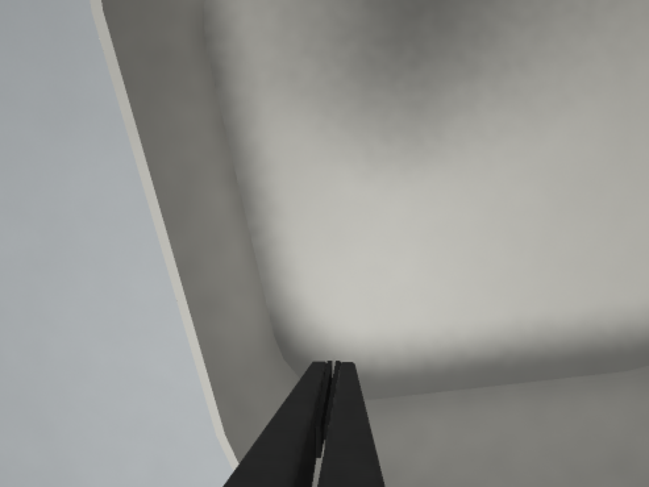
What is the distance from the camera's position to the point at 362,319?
9.73 inches

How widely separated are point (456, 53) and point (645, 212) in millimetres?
118

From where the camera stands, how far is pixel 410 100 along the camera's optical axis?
21.5cm

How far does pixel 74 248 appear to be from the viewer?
10.25 inches

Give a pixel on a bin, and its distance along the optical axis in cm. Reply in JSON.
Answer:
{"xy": [473, 200], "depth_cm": 22.3}

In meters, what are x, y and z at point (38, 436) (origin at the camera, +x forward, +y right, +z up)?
(0.298, -0.172, -0.117)

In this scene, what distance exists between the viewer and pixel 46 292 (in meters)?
0.27

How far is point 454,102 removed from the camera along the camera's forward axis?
0.21m

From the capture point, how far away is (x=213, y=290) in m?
0.19

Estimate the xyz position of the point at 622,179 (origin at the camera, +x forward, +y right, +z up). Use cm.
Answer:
(21.2, 14.0, 3.0)

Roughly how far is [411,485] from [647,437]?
104mm

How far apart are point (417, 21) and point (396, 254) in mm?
107

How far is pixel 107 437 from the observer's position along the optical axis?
0.958 ft

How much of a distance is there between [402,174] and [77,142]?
161mm

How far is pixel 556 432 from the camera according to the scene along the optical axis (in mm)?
204
